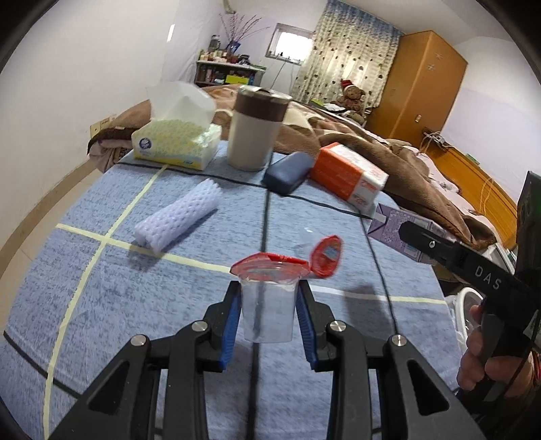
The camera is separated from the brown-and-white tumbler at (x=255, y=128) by 0.283 m.
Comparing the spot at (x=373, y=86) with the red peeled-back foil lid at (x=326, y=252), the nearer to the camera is the red peeled-back foil lid at (x=326, y=252).
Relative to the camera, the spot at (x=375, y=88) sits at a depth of 1.810 m.
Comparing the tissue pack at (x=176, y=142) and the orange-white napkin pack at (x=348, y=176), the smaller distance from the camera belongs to the tissue pack.
